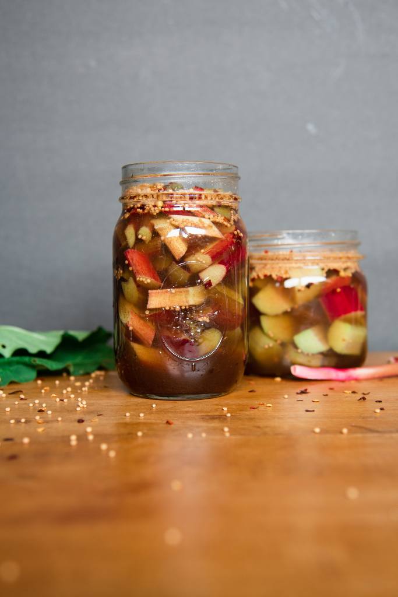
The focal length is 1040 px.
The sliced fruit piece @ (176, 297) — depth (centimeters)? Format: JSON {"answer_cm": 74.6}
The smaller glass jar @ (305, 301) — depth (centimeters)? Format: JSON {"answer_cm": 83.1}
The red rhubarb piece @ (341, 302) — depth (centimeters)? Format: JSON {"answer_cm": 83.6}
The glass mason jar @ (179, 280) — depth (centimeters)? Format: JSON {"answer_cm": 74.6}
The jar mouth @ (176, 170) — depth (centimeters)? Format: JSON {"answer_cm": 76.2}
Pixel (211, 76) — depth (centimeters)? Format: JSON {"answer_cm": 100.7}
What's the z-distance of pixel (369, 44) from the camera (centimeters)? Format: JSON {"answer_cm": 101.8}
